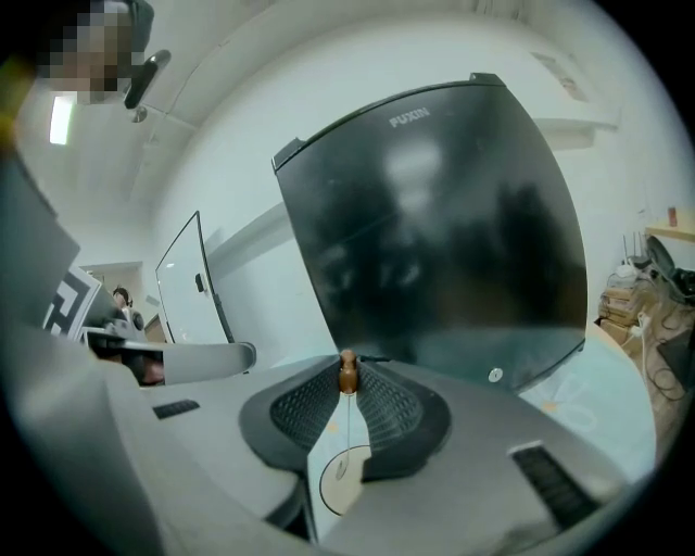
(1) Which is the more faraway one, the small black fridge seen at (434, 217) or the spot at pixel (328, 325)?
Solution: the spot at pixel (328, 325)
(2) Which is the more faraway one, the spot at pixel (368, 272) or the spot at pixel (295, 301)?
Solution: the spot at pixel (295, 301)
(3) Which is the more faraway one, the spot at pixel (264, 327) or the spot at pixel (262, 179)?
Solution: the spot at pixel (264, 327)
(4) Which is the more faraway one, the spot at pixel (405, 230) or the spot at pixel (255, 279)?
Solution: the spot at pixel (255, 279)
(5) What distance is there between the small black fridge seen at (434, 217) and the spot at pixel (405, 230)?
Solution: 1.4 inches
